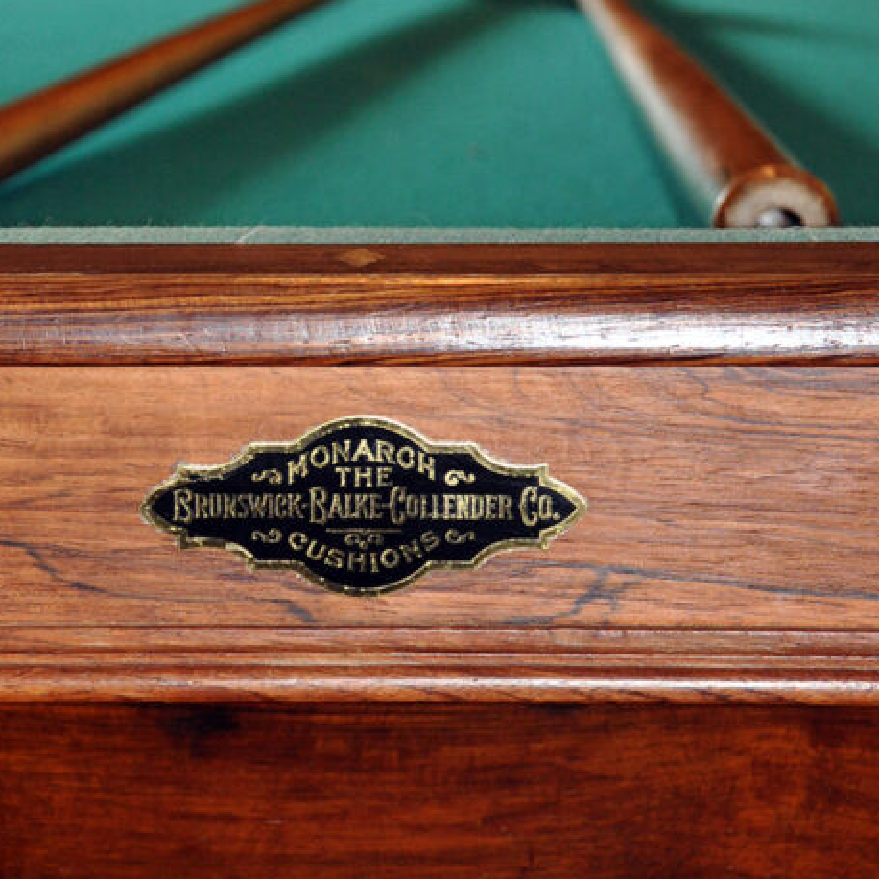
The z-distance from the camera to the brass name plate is 76.9 centimeters.
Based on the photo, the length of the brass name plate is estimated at 12.2 centimeters.
